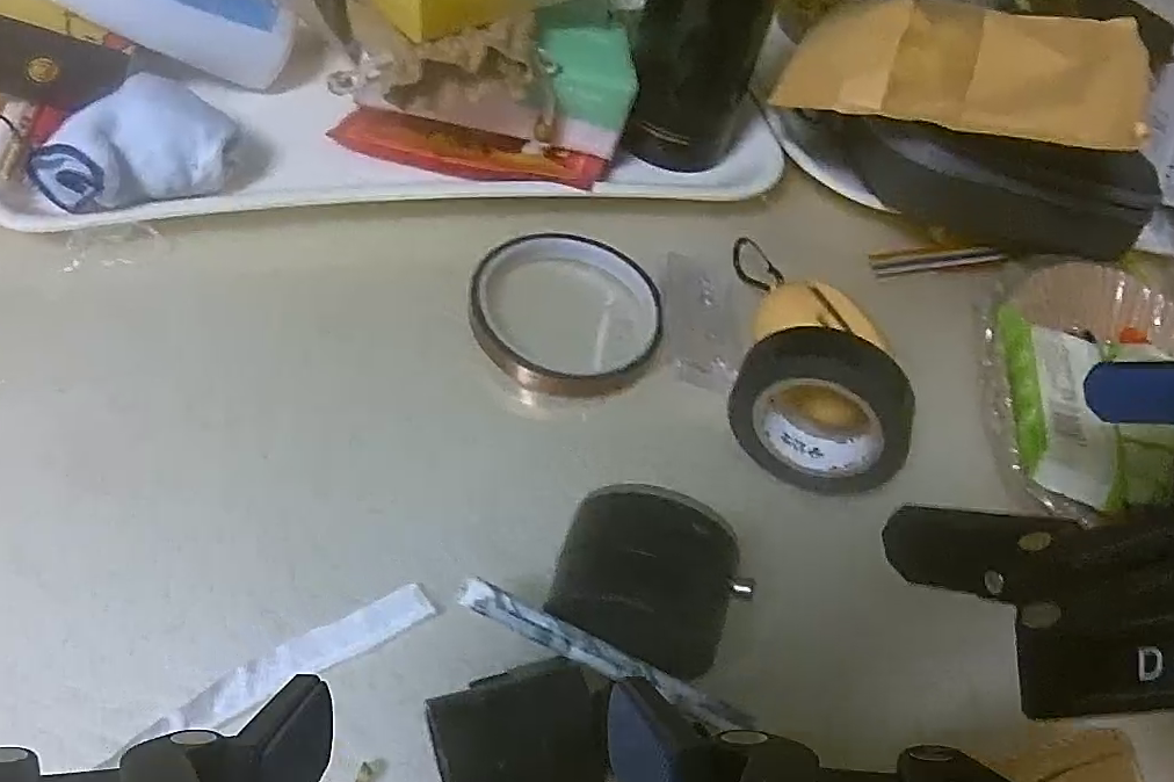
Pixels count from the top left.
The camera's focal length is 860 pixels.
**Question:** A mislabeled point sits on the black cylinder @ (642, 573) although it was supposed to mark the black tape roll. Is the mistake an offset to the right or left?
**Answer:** left

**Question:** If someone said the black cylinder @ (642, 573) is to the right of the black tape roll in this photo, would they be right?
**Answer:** no

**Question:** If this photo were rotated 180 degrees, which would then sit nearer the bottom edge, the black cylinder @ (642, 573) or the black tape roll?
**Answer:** the black tape roll

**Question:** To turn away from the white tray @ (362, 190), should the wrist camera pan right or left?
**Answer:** right

